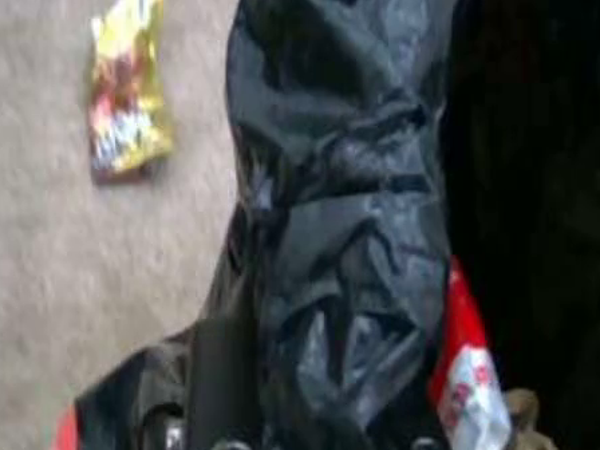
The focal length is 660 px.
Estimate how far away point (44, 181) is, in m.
0.560
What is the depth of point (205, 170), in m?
0.600
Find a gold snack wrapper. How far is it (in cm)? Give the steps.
Pixel: (127, 102)
Edges: (91, 78), (158, 76)
Size in the image = √((158 − 91)² + (78 − 76)²) = 67 px
Physical size ≈ 6.3 cm
Depth = focal length × physical size / size in the image = 660 × 6.3 / 67 = 62.1 cm
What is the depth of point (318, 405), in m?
0.096
